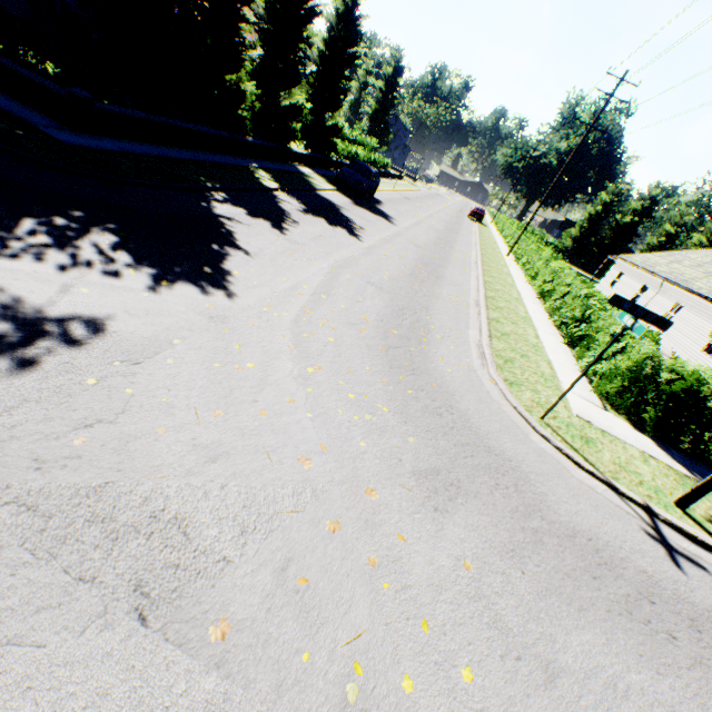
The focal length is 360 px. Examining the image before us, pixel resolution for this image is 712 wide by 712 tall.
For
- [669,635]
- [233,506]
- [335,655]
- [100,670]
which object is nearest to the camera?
[100,670]

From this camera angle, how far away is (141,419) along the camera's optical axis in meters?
3.42

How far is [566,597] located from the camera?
3.73 m

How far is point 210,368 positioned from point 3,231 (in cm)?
361

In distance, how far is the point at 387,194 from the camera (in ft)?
98.1

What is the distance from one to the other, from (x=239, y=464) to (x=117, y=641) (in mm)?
1500

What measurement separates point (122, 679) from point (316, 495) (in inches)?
71.5

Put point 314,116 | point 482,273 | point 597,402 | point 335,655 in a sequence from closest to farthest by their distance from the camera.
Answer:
point 335,655, point 597,402, point 482,273, point 314,116

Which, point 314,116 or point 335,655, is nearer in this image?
point 335,655

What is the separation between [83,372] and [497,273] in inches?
743

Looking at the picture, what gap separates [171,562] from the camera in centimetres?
258

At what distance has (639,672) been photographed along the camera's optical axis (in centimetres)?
337

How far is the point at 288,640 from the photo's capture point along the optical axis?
2486mm

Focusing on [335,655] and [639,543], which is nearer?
[335,655]

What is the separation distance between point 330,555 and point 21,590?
6.75 feet

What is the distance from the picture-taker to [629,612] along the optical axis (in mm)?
3910

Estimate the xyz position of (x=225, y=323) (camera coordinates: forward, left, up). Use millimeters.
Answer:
(5262, 1932, 485)

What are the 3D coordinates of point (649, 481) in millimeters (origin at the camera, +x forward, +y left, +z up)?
(6461, -5320, -2271)

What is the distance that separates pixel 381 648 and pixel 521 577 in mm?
1849

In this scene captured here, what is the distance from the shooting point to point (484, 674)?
2.81 m

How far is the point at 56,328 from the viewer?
12.8 ft

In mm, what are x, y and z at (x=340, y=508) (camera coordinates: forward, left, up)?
(3500, 148, -1504)
